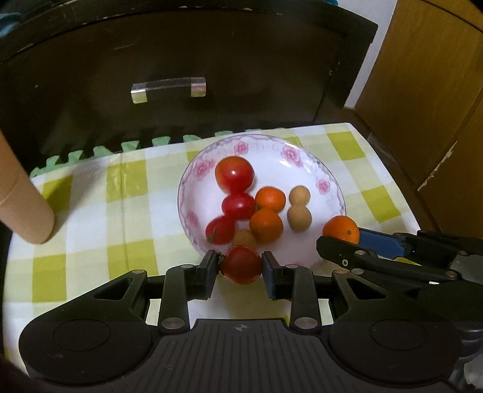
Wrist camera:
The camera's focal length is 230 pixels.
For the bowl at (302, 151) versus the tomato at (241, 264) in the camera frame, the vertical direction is up.
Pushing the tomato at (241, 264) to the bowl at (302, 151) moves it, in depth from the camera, farther
